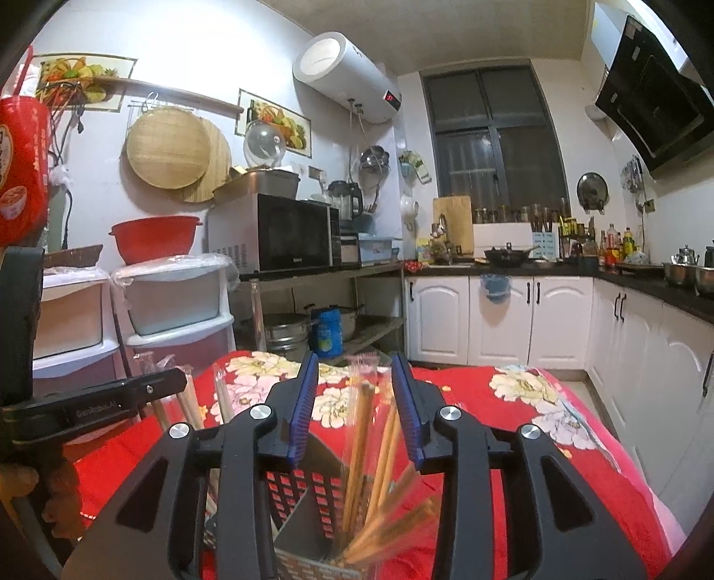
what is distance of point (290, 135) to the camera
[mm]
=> 1371
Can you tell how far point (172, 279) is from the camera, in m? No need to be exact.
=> 0.56
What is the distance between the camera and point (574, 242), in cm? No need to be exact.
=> 148
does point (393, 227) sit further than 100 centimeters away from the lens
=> Yes
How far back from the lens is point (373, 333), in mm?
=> 1469
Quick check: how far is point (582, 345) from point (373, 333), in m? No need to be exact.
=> 1.32
